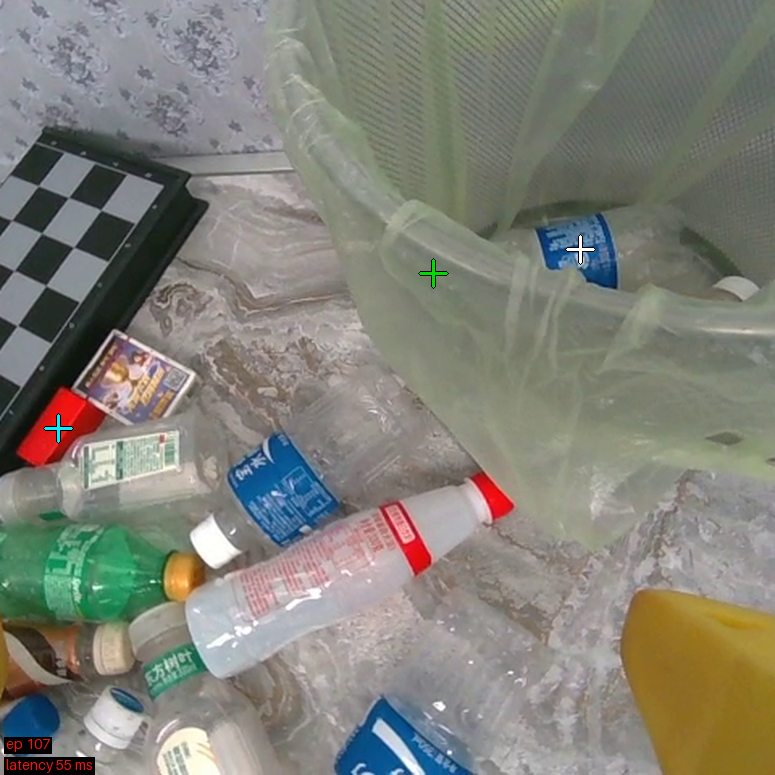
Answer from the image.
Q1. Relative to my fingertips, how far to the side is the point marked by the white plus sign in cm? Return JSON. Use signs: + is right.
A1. {"right_cm": 17.1}

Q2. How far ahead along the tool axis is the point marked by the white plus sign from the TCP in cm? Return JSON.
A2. {"estimate_cm": 32.2}

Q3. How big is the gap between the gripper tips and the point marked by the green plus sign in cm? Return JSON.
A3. {"estimate_cm": 9.5}

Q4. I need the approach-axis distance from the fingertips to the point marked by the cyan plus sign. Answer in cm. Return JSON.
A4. {"estimate_cm": 34.4}

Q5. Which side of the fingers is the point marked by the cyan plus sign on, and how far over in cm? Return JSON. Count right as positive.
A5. {"right_cm": -18.5}

